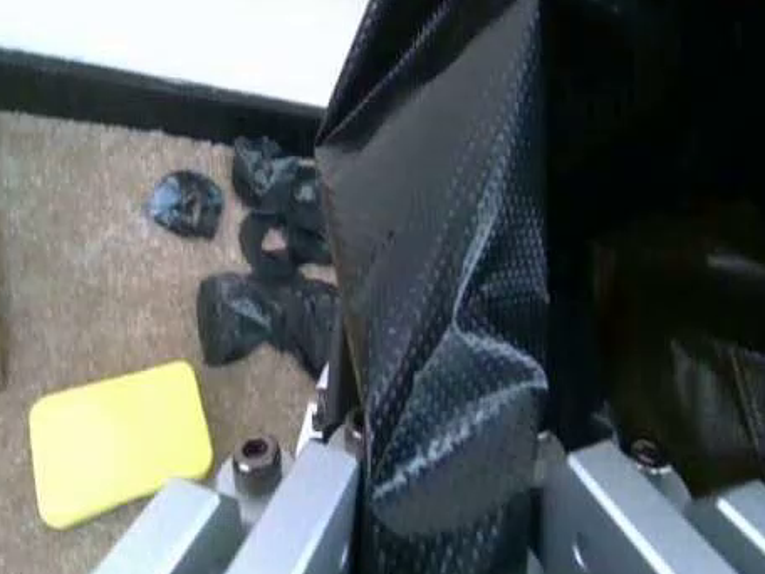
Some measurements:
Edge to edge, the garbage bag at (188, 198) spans 59 millimeters.
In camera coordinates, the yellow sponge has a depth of 375 millimeters.
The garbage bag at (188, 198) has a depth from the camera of 494 millimeters.
